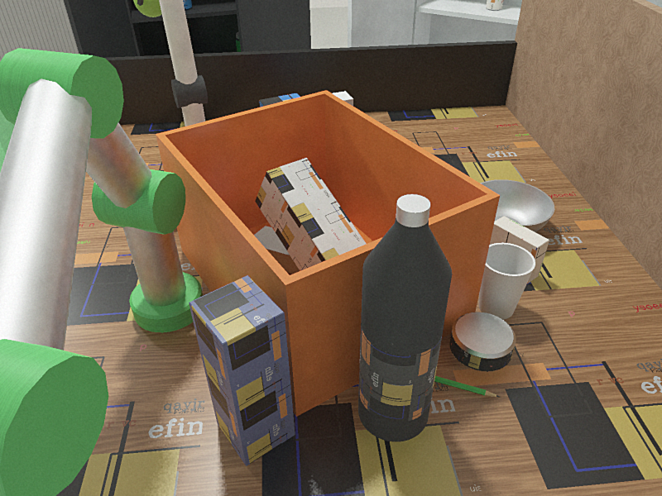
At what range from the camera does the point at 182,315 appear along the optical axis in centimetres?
78.6

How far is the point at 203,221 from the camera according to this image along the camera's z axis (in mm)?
743

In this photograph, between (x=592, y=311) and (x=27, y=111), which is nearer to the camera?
(x=27, y=111)

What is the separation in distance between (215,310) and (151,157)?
2.558ft

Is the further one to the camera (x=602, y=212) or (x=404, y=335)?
(x=602, y=212)

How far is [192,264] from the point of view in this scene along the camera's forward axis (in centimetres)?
91.2

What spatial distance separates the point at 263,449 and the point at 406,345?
0.22m

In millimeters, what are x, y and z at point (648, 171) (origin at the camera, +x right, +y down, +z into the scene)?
(504, -122, 870)

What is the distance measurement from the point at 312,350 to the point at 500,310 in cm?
31.6

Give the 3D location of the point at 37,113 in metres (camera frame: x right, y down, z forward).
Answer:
(-0.250, -0.115, 0.467)

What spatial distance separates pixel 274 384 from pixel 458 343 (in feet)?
0.90

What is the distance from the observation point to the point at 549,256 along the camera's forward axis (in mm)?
925

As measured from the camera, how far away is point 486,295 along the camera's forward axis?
79.2 cm

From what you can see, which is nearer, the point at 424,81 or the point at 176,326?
the point at 176,326

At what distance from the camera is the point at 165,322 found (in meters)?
0.78

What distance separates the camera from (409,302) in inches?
20.16

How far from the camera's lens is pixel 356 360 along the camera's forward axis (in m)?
0.69
